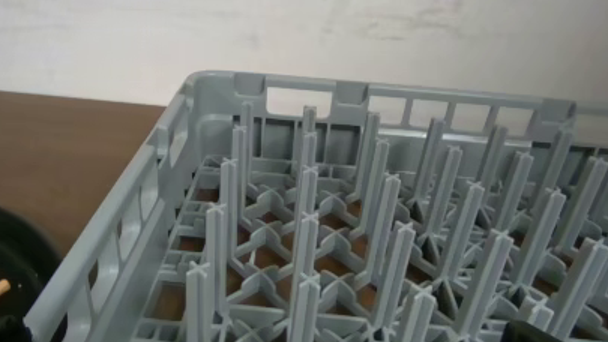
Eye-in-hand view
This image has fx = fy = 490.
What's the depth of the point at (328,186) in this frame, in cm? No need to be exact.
Roughly 47 cm.
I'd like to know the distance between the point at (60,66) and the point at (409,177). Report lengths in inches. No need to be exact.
It's about 18 in.
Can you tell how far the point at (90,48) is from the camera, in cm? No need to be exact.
The camera is 59 cm from the point at (90,48).
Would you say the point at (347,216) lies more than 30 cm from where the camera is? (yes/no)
yes
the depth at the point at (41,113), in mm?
The camera is 579 mm from the point at (41,113).
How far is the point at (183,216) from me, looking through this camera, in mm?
The point at (183,216) sits about 394 mm away.
